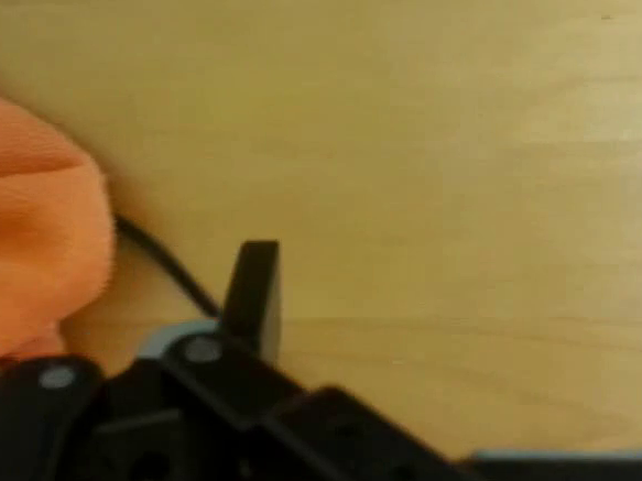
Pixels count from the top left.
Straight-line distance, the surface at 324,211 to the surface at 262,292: 162 millimetres.
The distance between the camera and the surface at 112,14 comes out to 305 millimetres.
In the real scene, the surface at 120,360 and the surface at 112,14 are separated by 131 millimetres, point to point.
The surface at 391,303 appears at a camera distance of 293 millimetres.
